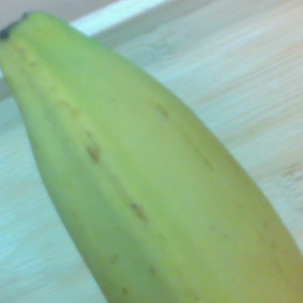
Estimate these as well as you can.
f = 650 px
**Find the depth of pixel <299, 1>. Answer in inches.**
10.8 inches.

**Find the distance between pixel <249, 84> and the camera. Answer in inches.**
10.4 inches.

**Work out how far pixel <283, 70> is from pixel <15, 171>. Answer in inches.**
4.4 inches.

**What distance is pixel <29, 243> from the camera at in inches?**
9.6 inches.

**Judging from the image, how far is pixel <29, 243> from pixel <299, 1> in inches?**
5.7 inches.

